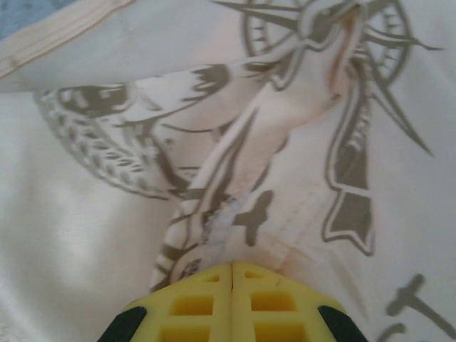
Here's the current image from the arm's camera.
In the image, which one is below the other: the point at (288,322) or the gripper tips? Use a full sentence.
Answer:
The point at (288,322) appears below the gripper tips in the image.
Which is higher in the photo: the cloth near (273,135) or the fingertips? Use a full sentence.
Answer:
In the photo, the cloth near (273,135) appears higher than the fingertips.
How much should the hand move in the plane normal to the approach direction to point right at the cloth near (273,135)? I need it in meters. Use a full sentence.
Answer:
The alignment correction needed for the cloth near (273,135) in the gripper frame is 0.016 m right and 0.040 m up.
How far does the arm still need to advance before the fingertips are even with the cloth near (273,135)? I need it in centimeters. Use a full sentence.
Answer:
Moving straight along its axis, the tool tip reaches the level of the cloth near (273,135) after 3.0 cm.
